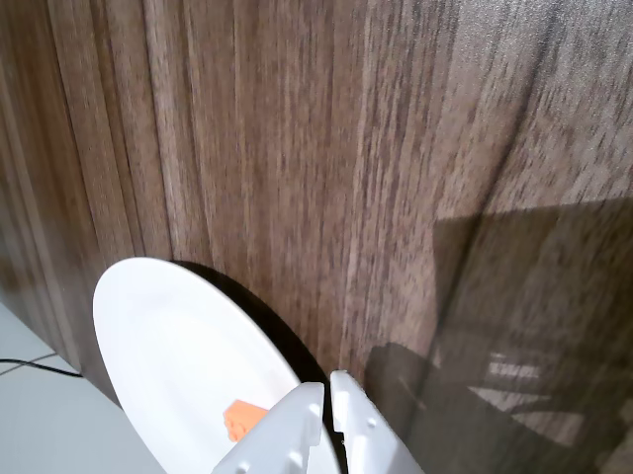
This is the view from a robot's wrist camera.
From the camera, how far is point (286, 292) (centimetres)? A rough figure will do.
13

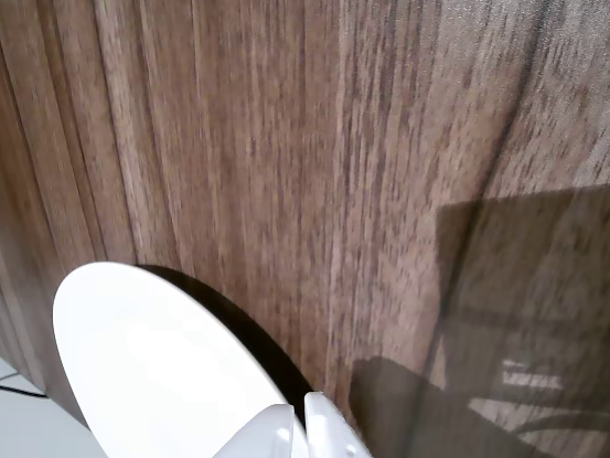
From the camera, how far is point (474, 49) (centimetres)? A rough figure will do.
8

